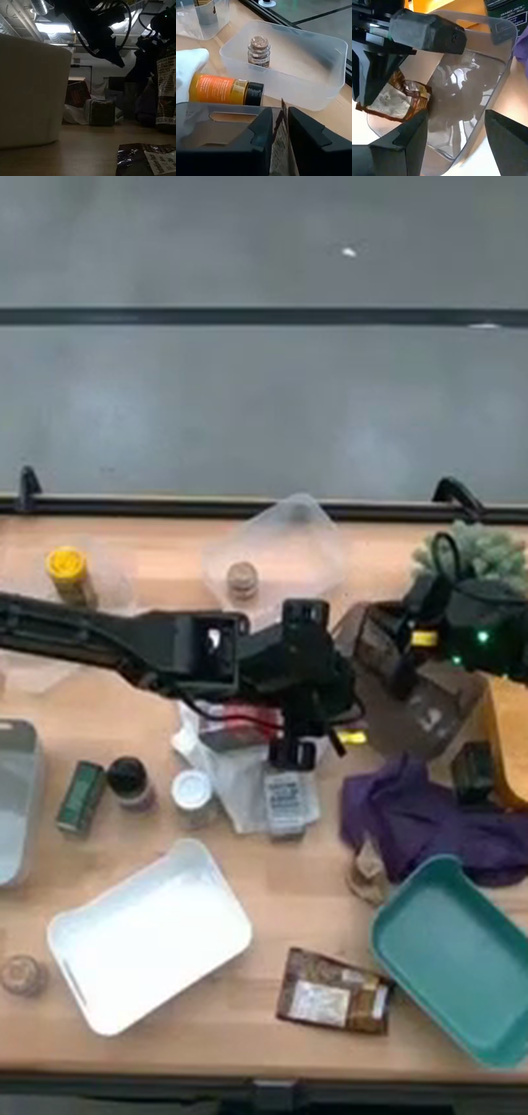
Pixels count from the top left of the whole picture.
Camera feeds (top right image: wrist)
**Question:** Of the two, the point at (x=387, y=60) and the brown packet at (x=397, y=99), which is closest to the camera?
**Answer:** Should be the point at (x=387, y=60).

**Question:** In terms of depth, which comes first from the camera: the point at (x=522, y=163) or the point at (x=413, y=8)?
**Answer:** Pretty sure it's the point at (x=522, y=163).

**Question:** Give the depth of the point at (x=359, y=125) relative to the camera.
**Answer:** Roughly 12.8 inches from the viewpoint.

